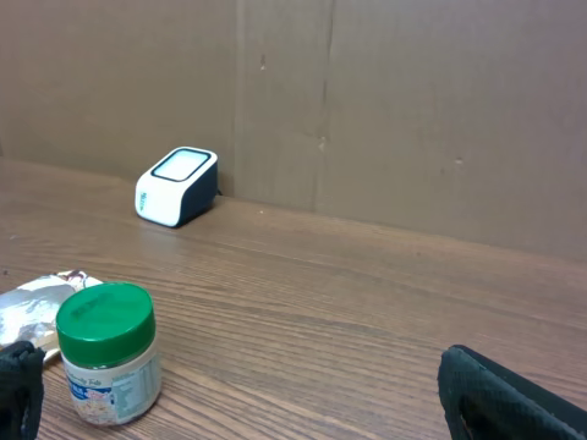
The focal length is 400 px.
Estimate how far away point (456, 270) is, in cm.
49.2
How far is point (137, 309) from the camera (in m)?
0.278
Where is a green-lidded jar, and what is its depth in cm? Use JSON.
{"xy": [105, 323], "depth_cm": 26.5}
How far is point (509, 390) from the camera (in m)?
0.071
